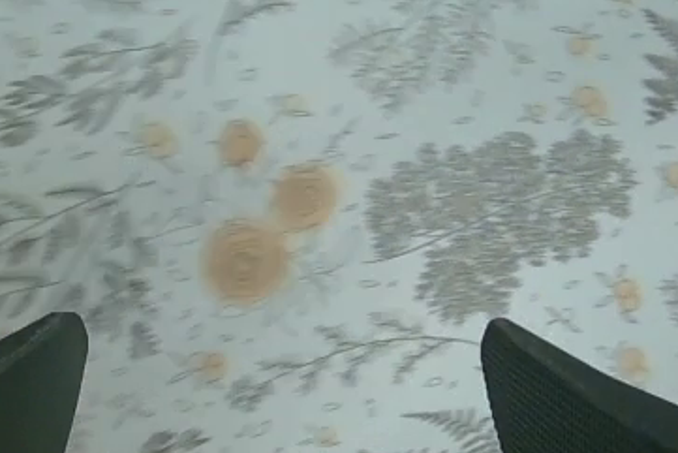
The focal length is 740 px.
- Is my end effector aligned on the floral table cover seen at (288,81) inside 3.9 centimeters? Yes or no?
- No
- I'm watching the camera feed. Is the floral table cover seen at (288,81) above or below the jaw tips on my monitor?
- Above
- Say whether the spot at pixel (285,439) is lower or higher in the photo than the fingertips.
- Lower
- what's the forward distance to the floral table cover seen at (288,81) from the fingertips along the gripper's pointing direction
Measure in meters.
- 0.189 meters
